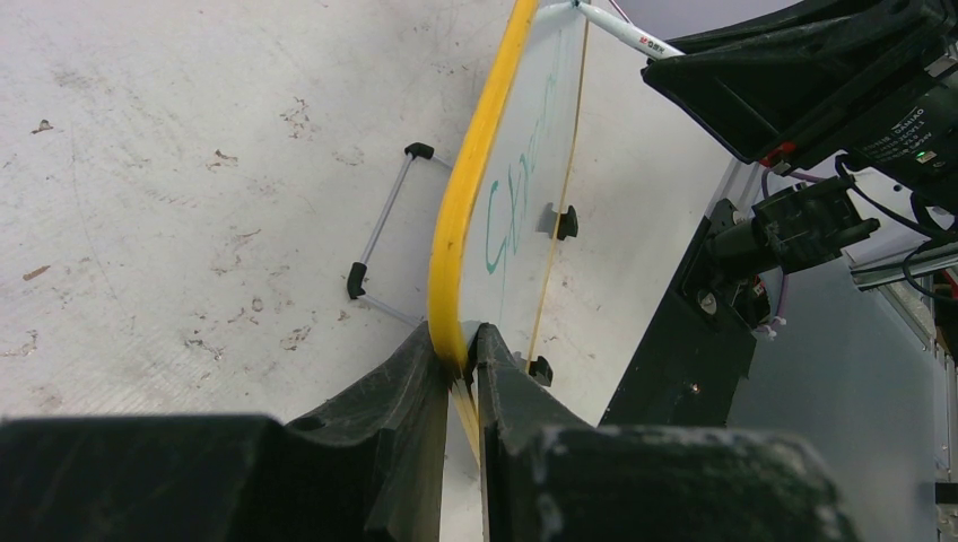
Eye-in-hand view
The white marker @ <633, 36> — left of the gripper or not? Return a boolean. Answer: false
After going 17 inches forward, am I still short of the white marker @ <633, 36>? Return a boolean. Answer: false
I want to know the distance between the gripper fingertips and the board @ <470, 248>. Answer: about 1.6 inches
